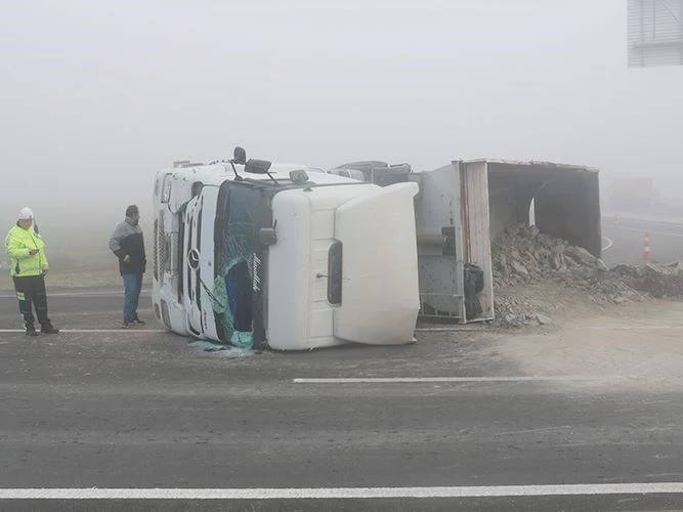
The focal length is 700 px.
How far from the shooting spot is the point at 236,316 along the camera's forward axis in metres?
7.38

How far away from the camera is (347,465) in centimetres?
444

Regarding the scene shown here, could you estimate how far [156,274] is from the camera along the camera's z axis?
8884 millimetres

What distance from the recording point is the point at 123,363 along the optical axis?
7.22 meters

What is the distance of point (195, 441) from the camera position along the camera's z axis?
16.0ft

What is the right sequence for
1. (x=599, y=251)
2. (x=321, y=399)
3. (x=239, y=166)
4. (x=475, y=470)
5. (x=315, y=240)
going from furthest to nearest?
1. (x=599, y=251)
2. (x=239, y=166)
3. (x=315, y=240)
4. (x=321, y=399)
5. (x=475, y=470)

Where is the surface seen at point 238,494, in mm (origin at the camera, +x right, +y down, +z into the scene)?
(-595, 1369, 4014)

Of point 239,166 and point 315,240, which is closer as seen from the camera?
point 315,240

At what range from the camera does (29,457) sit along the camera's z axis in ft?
15.1

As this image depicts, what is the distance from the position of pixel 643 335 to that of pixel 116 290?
1096 centimetres

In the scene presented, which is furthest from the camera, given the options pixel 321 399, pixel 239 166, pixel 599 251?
pixel 599 251

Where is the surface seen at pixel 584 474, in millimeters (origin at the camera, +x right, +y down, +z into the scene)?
(1478, 1331, 4245)

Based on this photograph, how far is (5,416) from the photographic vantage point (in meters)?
5.46

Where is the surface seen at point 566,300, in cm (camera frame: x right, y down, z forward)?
(319, 63, 988)

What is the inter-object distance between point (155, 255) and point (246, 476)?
5.04 m

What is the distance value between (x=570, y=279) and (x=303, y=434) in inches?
274

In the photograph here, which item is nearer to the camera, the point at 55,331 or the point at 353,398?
the point at 353,398

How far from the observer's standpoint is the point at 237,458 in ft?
15.0

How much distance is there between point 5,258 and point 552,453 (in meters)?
27.3

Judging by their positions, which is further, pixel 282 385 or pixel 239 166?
pixel 239 166

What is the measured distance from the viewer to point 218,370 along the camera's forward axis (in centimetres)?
685

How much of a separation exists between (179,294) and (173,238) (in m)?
0.66

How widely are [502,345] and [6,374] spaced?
515 centimetres
